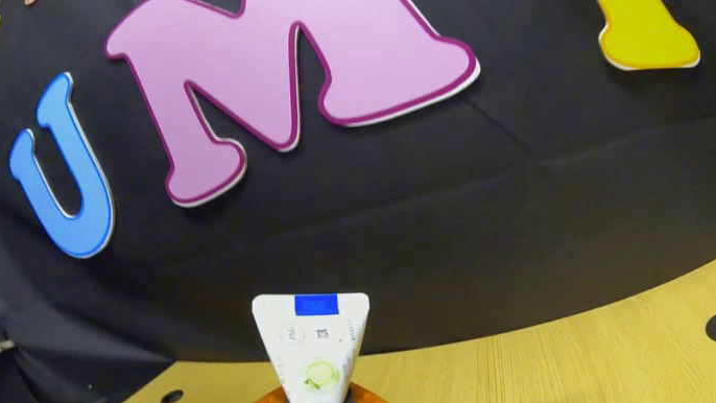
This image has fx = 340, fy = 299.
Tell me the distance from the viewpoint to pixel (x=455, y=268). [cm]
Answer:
33.5 cm
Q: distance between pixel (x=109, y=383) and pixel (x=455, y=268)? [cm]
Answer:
93.8 cm
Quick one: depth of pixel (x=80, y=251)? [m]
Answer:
0.442 m
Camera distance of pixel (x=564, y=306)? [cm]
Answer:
32.4 cm
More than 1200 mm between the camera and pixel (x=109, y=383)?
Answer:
no
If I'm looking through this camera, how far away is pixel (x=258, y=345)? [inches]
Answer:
19.0 in
